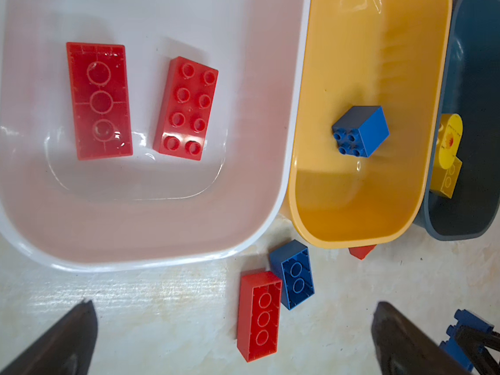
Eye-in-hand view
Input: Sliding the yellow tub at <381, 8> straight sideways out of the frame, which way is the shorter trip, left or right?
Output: right
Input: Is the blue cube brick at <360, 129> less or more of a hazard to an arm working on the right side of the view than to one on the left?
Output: more
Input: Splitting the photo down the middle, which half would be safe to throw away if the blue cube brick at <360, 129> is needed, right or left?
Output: left
